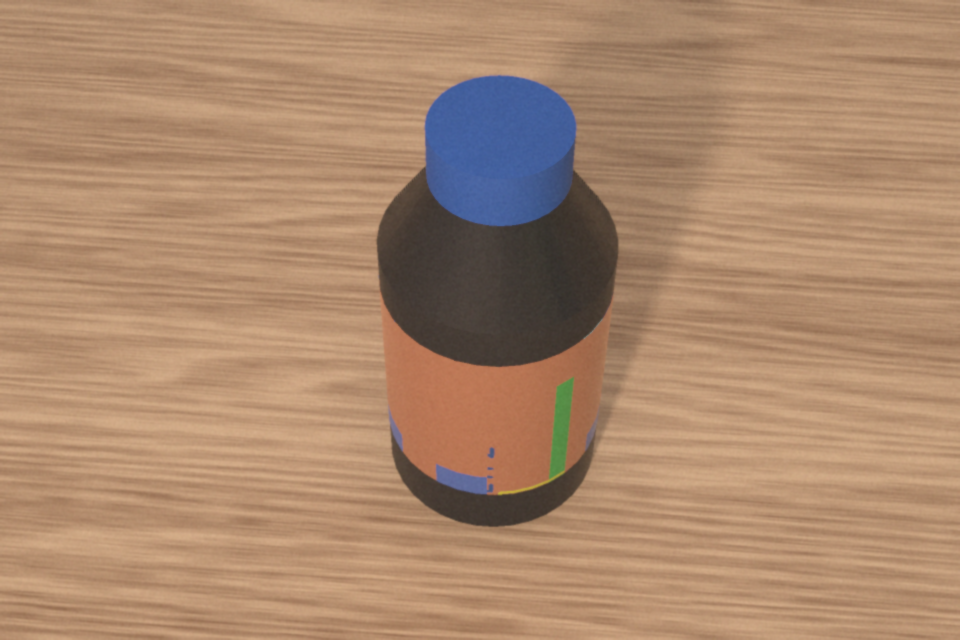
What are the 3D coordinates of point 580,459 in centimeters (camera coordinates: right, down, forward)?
(2.5, 3.4, 33.6)

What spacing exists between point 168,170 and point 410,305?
0.16 m

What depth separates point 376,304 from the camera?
385 millimetres

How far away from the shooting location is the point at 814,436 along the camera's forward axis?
1.174ft

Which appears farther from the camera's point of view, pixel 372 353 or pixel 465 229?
pixel 372 353

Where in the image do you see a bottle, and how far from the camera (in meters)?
[496,307], 0.279 meters

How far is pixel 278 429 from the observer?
35.8cm

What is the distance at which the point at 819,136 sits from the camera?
43.0 centimetres

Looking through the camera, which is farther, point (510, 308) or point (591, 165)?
point (591, 165)

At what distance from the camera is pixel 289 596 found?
32.7 centimetres

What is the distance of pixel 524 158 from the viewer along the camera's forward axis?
0.873ft

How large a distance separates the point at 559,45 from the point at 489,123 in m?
0.19

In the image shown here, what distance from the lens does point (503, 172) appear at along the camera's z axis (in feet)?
0.86

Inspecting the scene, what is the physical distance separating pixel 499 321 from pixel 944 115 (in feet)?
0.73

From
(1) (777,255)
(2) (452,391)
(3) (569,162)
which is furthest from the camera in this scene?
(1) (777,255)

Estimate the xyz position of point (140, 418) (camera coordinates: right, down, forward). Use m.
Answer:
(-0.089, 0.026, 0.360)

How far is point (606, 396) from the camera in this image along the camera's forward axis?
1.199 feet

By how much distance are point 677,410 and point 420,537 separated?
3.03 inches
